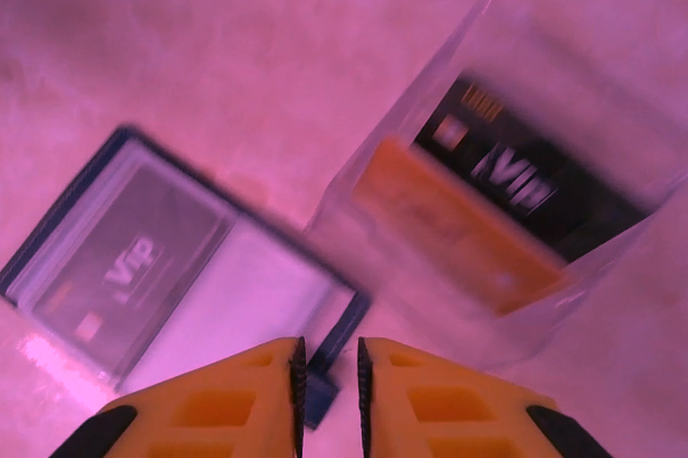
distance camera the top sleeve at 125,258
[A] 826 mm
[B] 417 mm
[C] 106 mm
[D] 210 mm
D
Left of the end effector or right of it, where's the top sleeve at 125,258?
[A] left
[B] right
A
